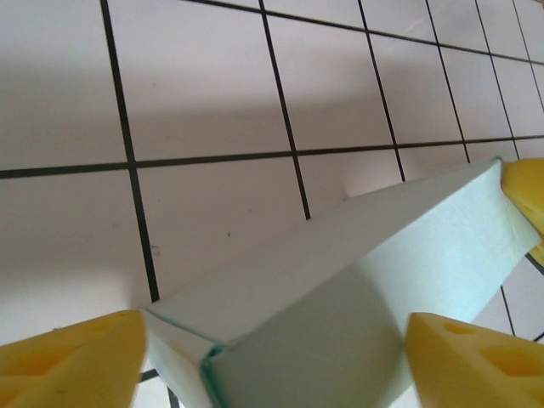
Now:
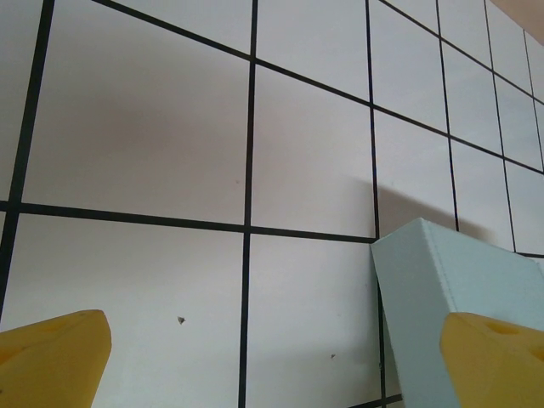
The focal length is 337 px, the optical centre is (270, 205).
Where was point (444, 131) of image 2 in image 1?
[254, 6]
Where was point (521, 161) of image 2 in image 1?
[398, 32]
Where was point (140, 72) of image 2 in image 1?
out of view
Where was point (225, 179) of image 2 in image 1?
out of view
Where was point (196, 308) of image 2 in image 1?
out of view
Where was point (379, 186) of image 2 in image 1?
[128, 92]
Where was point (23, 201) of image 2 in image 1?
out of view
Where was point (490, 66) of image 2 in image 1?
out of view
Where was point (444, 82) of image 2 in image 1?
out of view
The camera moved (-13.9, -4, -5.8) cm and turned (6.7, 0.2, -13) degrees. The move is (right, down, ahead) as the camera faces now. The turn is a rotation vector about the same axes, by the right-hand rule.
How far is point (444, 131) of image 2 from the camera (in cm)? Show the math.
Same point in image 1: (254, 6)
Lens distortion: small
Without the rotation = (254, 6) rotated by (-6.7, -0.2, 13) degrees = (292, 57)
Parallax in x = 292 - 444 = -152 px
Pixels from centre = 292 - 270 = 22 px
Depth = (focal length * move right - pixels from centre * move ahead) / parallax = (337 * (-13.9) - 22 * (-5.8)) / (-152) = (-4684.3 - (-127.6)) / (-152) = -4556.7 / (-152) = 30.0 cm
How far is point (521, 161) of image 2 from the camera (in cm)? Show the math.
Same point in image 1: (398, 32)
Lens distortion: small
Without the rotation = (398, 32) rotated by (-6.7, -0.2, 13) degrees = (421, 110)
Parallax in x = 421 - 521 = -100 px
Pixels from centre = 421 - 270 = 151 px
Depth = (focal length * move right - pixels from centre * move ahead) / parallax = (337 * (-13.9) - 151 * (-5.8)) / (-100) = (-4684.3 - (-875.8)) / (-100) = -3808.5 / (-100) = 38.1 cm
